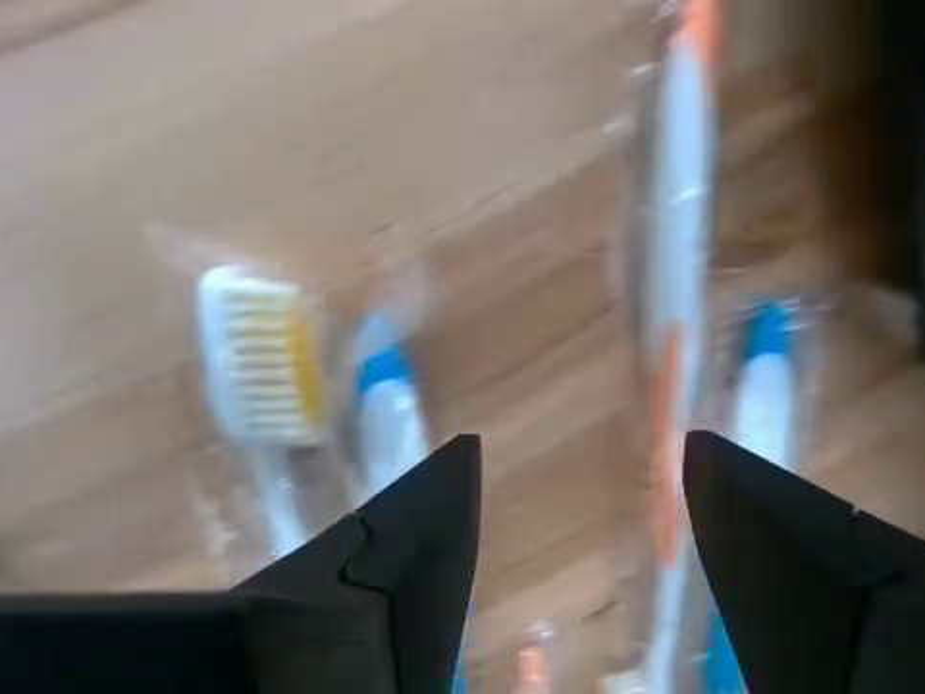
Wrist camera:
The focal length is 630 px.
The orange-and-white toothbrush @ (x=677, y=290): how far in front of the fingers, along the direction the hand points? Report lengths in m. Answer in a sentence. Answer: Ignoring sideways offset, the orange-and-white toothbrush @ (x=677, y=290) is ahead of the fingertips along the gripper's pointing direction by 0.032 m.
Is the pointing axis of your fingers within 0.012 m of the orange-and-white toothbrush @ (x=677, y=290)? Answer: No.
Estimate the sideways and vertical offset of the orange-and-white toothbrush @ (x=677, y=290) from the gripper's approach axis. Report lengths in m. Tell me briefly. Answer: You'd move 0.020 m right and 0.021 m up.
